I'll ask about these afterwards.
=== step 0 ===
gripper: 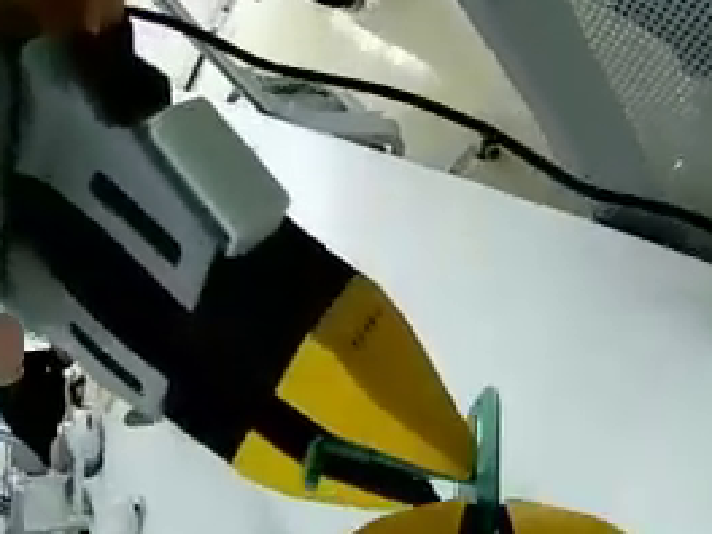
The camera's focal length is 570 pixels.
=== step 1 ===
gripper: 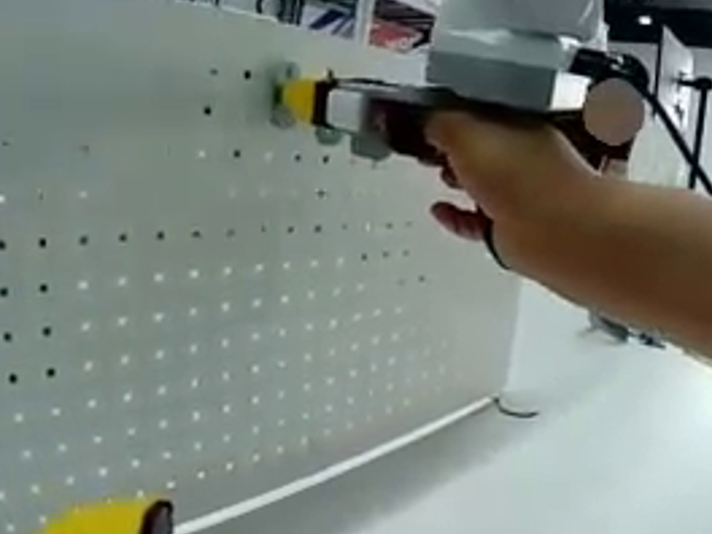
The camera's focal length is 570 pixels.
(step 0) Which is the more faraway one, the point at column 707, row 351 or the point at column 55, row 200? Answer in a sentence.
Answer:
Of the point at column 707, row 351 and the point at column 55, row 200, the more distant from the viewpoint is the point at column 707, row 351.
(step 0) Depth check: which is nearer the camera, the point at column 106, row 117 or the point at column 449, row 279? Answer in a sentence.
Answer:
Of the point at column 106, row 117 and the point at column 449, row 279, nearest the camera position is the point at column 106, row 117.
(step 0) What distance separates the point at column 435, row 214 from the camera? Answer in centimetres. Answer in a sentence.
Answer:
The distance from the camera to the point at column 435, row 214 is 43.0 cm.
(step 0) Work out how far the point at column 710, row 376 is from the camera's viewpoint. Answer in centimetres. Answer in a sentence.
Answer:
The point at column 710, row 376 lies at roughly 22.5 cm from the camera.
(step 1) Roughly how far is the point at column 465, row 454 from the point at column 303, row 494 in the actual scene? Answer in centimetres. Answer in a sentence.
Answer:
The segment joining the point at column 465, row 454 and the point at column 303, row 494 has a length of 17.8 cm.
